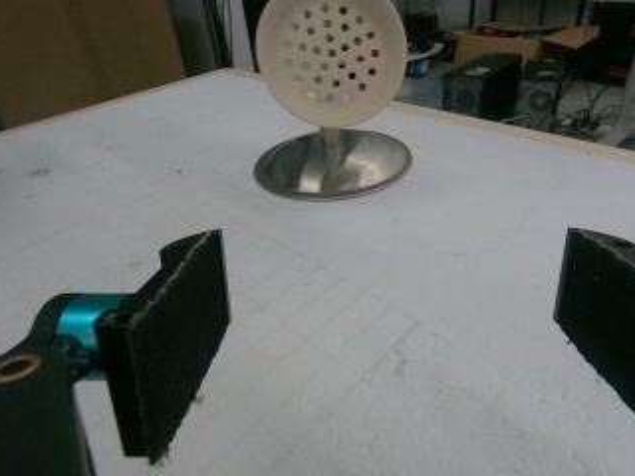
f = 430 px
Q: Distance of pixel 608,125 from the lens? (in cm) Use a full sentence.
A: Pixel 608,125 is at a depth of 178.5cm.
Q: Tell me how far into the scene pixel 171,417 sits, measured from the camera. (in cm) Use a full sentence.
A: The camera sees pixel 171,417 at a depth of 7.6cm.
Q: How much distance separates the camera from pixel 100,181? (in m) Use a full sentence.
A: From the viewpoint of this photo, pixel 100,181 is 0.434m away.
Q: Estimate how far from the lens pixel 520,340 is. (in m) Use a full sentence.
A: The distance between the lens and pixel 520,340 is 0.208m.
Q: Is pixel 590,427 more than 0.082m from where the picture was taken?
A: yes
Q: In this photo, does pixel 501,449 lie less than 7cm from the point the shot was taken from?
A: no
